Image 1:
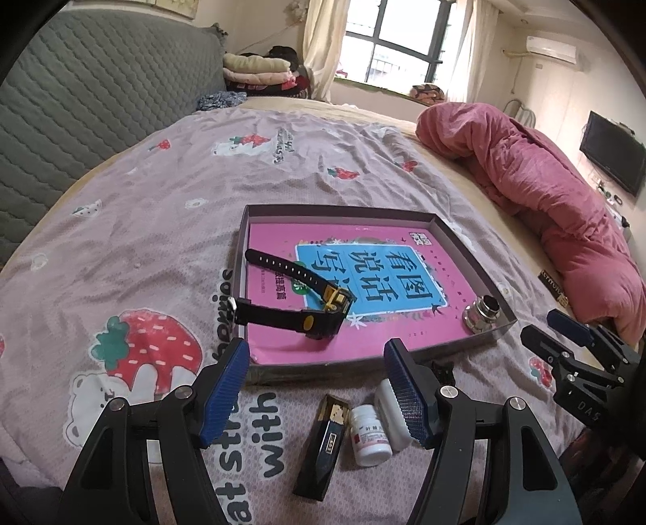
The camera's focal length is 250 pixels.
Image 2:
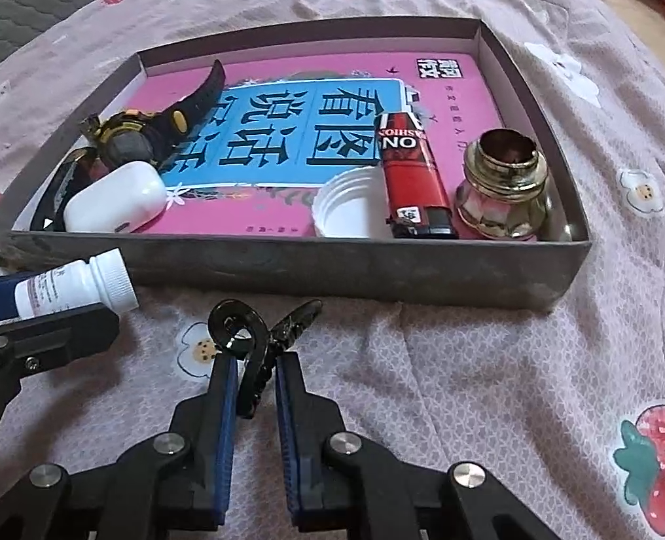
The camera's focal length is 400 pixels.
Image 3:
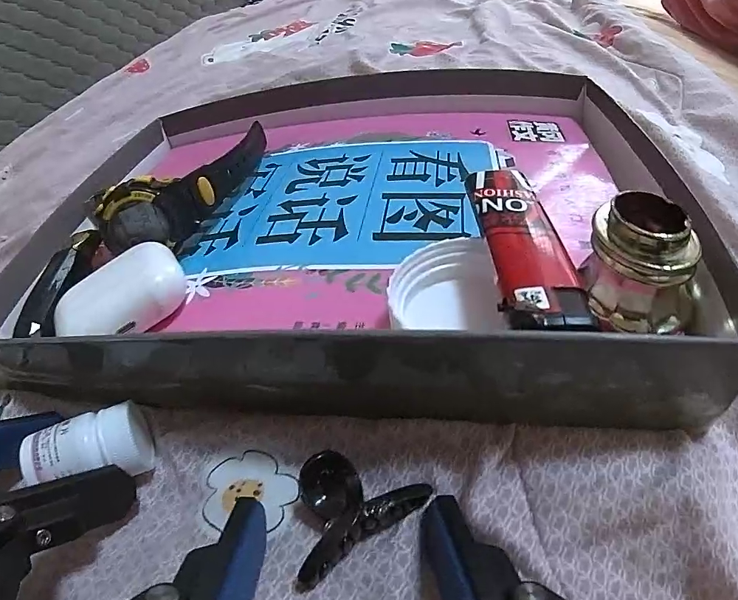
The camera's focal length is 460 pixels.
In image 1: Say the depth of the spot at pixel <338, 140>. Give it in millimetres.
648 millimetres
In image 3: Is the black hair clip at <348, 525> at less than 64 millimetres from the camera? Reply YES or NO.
NO
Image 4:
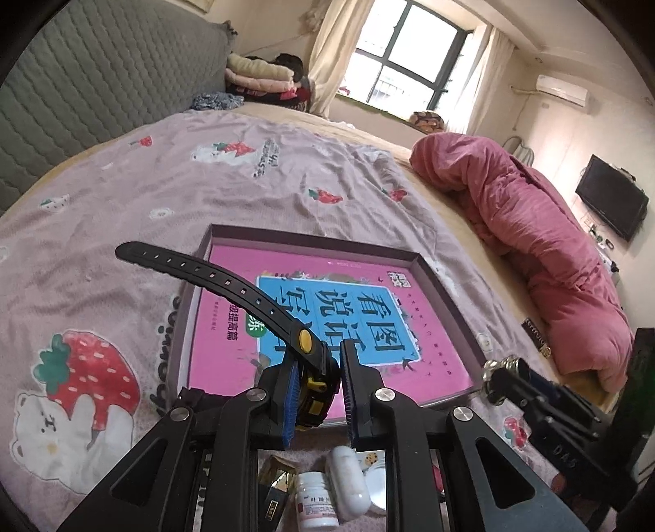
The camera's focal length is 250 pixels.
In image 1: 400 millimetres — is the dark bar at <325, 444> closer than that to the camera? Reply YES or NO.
YES
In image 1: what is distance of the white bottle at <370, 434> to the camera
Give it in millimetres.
149 millimetres
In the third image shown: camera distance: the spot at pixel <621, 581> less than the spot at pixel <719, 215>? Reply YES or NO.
YES
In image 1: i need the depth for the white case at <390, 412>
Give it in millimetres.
158 millimetres
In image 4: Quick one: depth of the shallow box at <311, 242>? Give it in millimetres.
322 millimetres
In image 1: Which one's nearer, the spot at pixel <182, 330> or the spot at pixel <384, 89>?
The spot at pixel <182, 330>
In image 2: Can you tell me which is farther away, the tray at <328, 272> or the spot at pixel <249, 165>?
The spot at pixel <249, 165>
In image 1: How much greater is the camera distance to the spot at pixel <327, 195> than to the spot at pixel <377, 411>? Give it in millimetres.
257 millimetres
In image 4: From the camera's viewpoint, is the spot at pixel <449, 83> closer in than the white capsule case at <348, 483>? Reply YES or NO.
NO
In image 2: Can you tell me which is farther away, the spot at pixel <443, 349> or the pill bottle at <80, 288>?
The spot at pixel <443, 349>
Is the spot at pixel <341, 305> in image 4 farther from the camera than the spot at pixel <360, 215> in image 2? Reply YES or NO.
YES
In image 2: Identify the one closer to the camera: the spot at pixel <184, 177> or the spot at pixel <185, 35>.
The spot at pixel <184, 177>
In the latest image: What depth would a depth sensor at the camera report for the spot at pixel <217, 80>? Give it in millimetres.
1100 millimetres
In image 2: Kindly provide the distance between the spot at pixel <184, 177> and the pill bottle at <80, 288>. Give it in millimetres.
107 millimetres
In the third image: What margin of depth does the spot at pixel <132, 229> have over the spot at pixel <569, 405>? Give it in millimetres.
70 millimetres
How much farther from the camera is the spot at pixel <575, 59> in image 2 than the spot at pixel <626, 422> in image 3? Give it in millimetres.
174 millimetres
